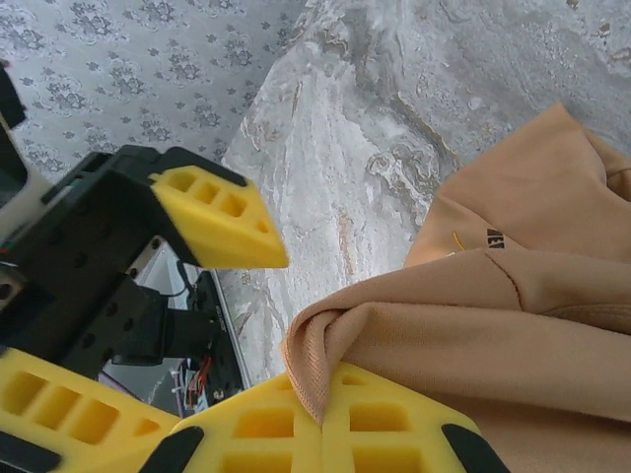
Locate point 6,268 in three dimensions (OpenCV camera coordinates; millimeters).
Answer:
(-112, 11, 137)

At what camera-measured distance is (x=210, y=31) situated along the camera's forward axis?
571mm

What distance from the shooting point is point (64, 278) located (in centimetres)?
15.1

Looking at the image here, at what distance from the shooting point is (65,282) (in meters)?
0.151

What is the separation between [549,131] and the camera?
23.1cm

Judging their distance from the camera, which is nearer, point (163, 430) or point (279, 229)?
point (163, 430)

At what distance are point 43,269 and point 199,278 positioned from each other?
1.479 feet

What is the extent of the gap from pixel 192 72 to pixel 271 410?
627mm

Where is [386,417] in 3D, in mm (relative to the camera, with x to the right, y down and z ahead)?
(13, 34, 72)

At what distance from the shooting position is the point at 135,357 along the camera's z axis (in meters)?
0.430

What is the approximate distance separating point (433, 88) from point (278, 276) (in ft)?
0.823

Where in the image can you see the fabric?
[513, 296]

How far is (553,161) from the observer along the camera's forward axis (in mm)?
219

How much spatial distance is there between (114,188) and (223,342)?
36.1cm

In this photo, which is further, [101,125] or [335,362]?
[101,125]

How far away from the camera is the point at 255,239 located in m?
0.156

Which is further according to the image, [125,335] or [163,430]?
[125,335]

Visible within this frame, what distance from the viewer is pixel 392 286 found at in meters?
0.102
